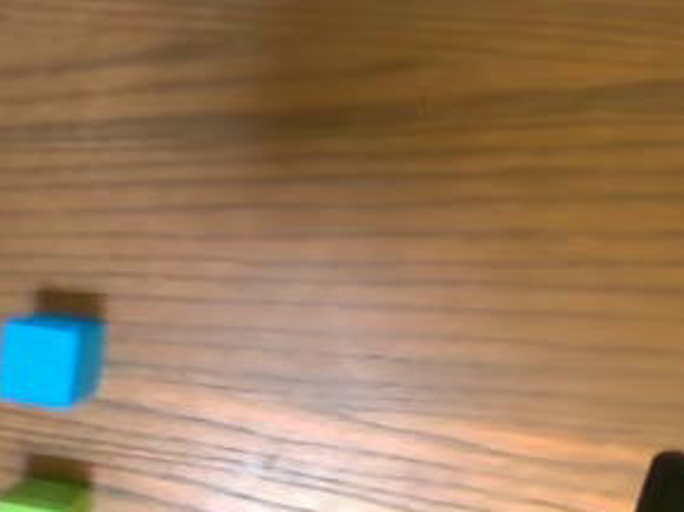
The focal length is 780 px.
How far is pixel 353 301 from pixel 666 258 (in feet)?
0.34

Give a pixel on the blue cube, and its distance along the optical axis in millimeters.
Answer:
(46,358), 248 millimeters

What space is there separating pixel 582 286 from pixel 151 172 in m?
0.15

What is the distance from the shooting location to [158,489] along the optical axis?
10.59 inches

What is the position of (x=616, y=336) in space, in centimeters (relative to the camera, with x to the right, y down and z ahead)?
(8.9, 2.7, 26.8)

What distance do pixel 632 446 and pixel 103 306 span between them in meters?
0.19

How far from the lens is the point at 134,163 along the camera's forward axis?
0.27m

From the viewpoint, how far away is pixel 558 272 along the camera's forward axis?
0.27 m

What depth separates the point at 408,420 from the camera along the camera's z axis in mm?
269

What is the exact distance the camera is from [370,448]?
0.27m

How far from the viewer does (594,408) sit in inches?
10.54

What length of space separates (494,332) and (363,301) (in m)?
0.04

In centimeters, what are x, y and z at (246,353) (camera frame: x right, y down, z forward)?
(-3.4, 3.4, 27.1)

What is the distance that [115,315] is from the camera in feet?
0.90

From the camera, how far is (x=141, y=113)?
0.27m
